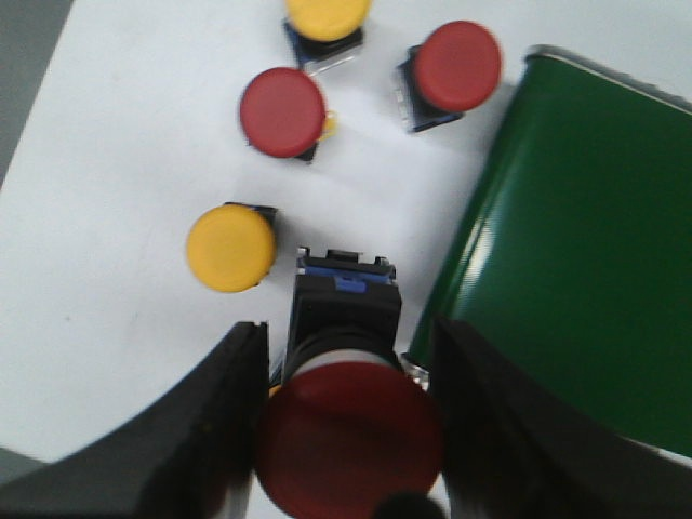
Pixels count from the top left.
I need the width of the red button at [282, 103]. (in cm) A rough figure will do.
4 cm
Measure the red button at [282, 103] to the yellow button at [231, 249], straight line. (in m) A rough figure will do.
0.07 m
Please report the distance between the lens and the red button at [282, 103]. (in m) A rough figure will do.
0.23 m
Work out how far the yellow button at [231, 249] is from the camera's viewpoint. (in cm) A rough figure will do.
23 cm
